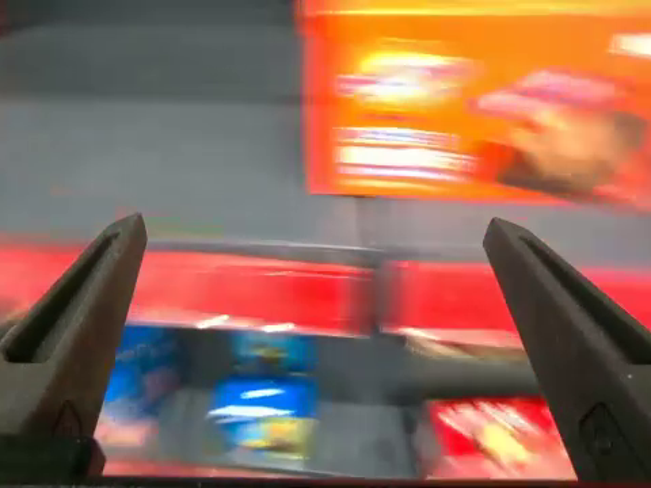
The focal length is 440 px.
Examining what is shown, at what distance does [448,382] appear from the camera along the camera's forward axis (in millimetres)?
576

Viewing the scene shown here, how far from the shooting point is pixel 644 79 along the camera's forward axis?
20.2cm

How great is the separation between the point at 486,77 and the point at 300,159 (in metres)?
0.121

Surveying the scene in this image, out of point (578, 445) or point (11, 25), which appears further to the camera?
point (11, 25)

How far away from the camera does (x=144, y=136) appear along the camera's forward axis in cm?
30.0

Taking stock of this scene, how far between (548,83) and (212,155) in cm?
19.2

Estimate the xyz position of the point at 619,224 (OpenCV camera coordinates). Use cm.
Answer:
(15.5, -1.0, 24.9)

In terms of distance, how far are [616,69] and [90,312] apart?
0.734 feet

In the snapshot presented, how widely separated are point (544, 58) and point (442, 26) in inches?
1.84

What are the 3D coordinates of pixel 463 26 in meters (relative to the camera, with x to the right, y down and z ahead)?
(0.057, -0.091, 0.190)

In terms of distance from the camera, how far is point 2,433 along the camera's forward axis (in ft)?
0.193

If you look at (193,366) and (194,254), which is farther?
(193,366)

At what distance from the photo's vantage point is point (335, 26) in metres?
0.192

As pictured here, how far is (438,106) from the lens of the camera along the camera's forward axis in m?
0.215

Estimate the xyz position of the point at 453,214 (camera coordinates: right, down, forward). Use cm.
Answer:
(7.0, -1.6, 25.2)

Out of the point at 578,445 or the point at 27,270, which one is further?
the point at 27,270

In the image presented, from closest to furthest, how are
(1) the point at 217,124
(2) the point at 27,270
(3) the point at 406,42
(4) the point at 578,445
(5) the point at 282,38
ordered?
(4) the point at 578,445, (3) the point at 406,42, (2) the point at 27,270, (1) the point at 217,124, (5) the point at 282,38

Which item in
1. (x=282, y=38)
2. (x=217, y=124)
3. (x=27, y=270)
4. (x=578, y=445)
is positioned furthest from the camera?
(x=282, y=38)

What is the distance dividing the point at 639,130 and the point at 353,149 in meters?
0.133

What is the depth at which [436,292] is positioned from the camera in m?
0.233

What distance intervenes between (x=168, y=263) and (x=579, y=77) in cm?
21.5

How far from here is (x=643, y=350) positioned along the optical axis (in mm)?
85

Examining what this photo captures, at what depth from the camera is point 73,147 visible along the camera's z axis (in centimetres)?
29.0
